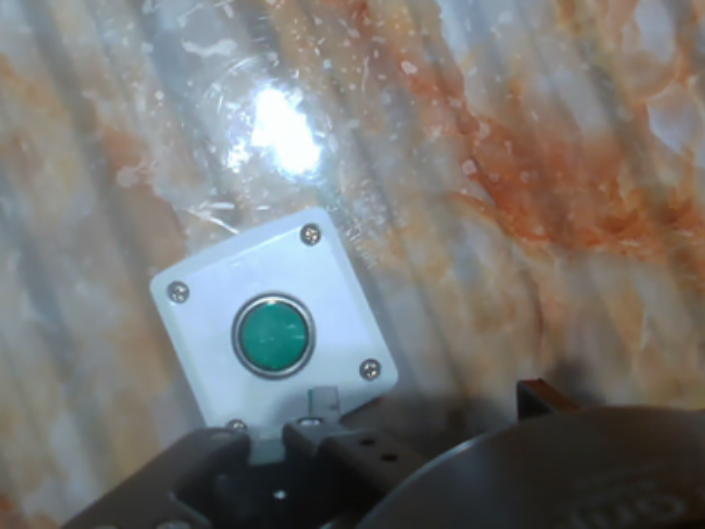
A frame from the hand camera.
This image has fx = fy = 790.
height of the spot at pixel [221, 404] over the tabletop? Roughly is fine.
8 centimeters.

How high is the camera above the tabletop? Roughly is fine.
36 centimeters.

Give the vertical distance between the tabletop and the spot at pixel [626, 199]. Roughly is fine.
0 centimeters.

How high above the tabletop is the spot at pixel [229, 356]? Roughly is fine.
8 centimeters.

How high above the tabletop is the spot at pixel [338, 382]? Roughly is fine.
8 centimeters.

